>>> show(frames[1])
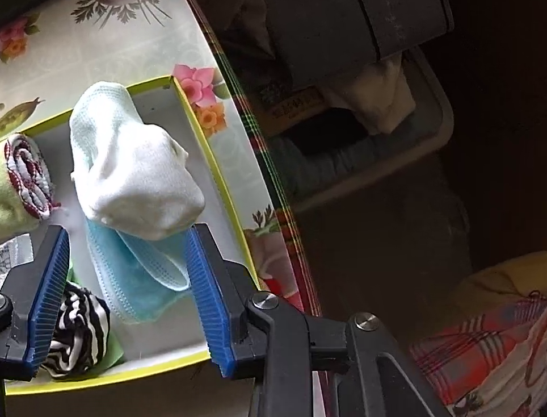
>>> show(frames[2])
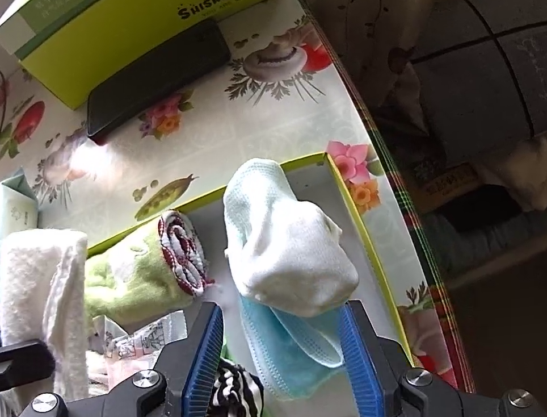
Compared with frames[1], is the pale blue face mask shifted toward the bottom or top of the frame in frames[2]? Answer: Bottom
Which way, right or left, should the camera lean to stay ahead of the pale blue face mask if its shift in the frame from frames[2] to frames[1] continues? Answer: Left
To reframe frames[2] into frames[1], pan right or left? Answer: Right
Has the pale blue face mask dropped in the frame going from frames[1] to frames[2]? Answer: Yes
